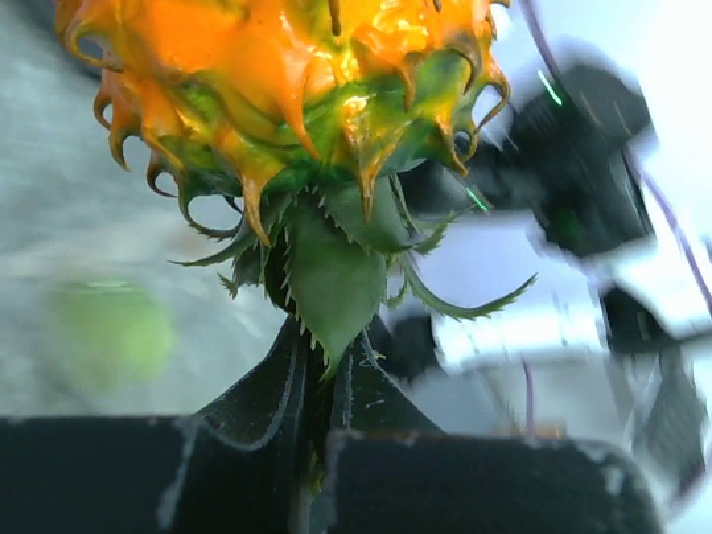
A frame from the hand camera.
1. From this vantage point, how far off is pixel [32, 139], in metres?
About 0.460 metres
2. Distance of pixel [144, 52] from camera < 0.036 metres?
No
